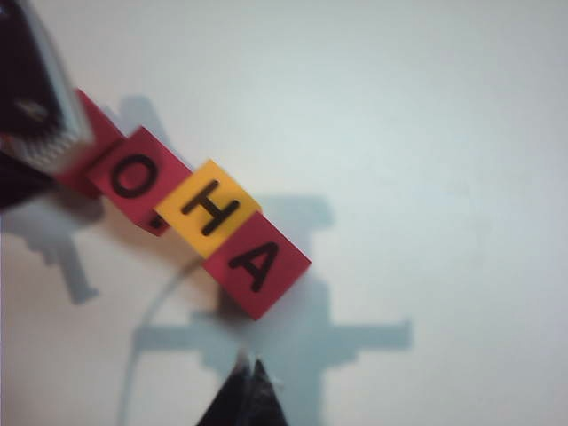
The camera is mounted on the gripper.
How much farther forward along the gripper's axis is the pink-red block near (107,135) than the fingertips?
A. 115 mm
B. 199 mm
B
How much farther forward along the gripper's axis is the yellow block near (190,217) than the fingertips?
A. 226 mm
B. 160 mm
B
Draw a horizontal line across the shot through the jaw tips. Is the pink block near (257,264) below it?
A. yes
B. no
B
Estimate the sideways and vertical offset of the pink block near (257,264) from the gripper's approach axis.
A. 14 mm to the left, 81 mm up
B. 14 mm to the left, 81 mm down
B
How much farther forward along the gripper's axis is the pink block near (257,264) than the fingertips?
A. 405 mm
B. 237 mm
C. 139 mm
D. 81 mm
C
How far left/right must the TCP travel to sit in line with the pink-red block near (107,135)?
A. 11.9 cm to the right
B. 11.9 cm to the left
B
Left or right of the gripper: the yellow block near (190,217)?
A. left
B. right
A
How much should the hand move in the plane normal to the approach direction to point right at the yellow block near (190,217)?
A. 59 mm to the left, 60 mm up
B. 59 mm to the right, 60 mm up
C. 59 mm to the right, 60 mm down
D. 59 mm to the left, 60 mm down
D
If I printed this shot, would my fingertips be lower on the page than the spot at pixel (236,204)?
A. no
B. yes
B
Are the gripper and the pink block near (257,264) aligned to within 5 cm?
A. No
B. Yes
A
